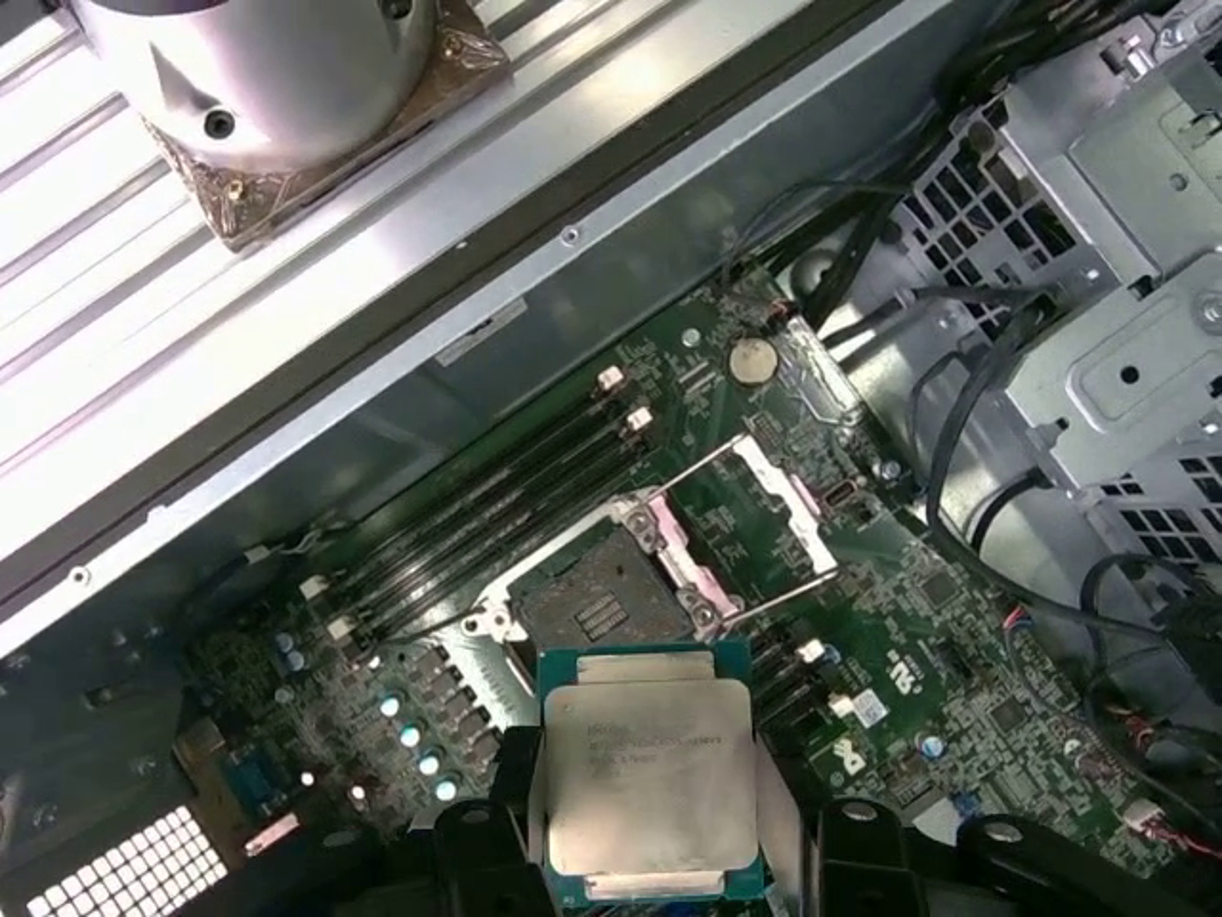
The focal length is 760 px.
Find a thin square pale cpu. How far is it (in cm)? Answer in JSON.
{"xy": [652, 763], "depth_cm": 15.4}
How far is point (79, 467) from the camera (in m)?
0.35
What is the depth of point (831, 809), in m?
0.11
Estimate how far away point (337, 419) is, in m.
0.17
